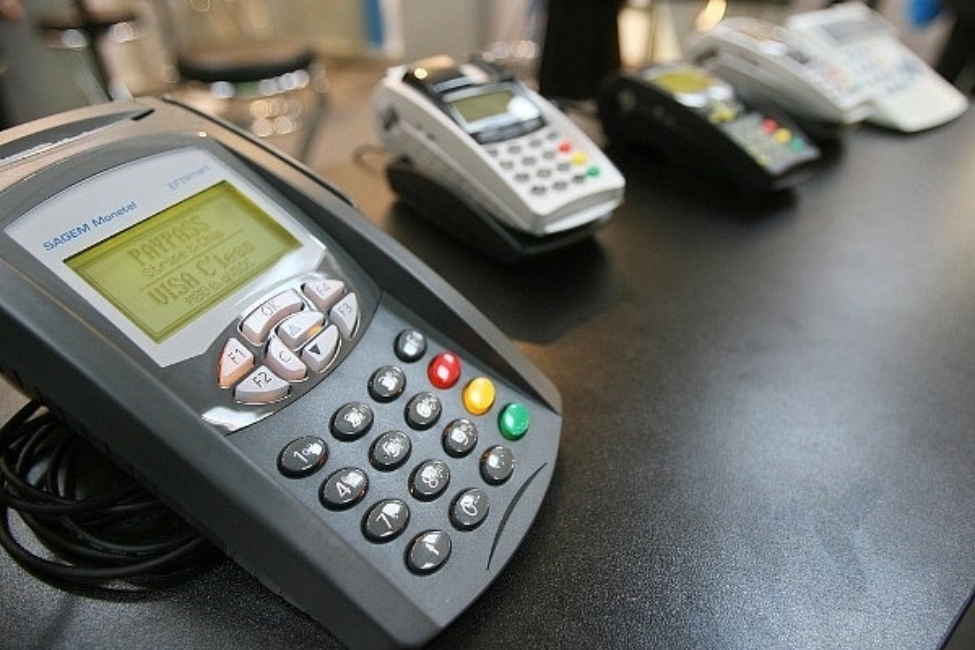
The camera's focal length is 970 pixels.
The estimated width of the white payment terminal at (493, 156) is 0.099 m.
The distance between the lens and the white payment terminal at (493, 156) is 0.579 m.
